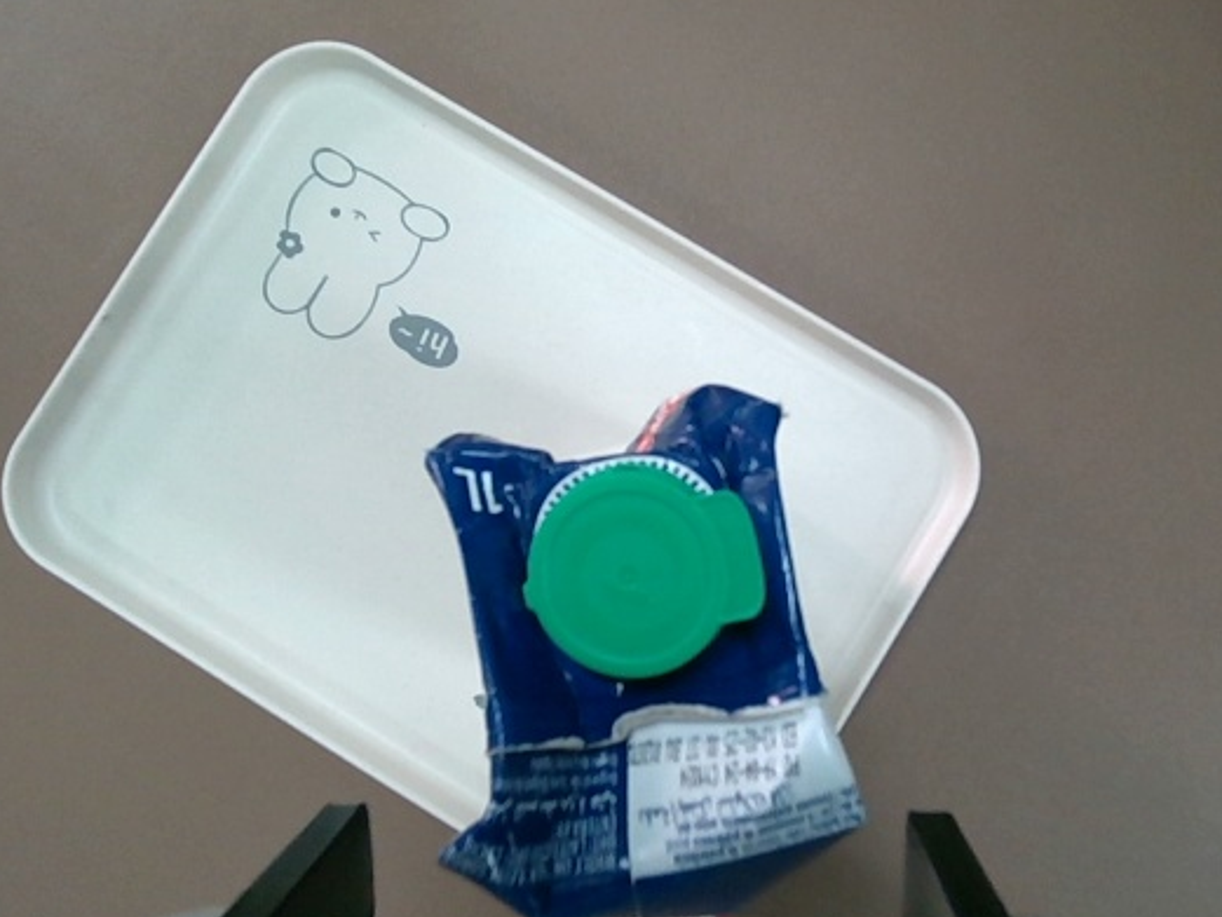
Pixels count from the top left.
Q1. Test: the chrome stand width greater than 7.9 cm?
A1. Not in this picture

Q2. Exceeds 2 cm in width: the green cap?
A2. Yes

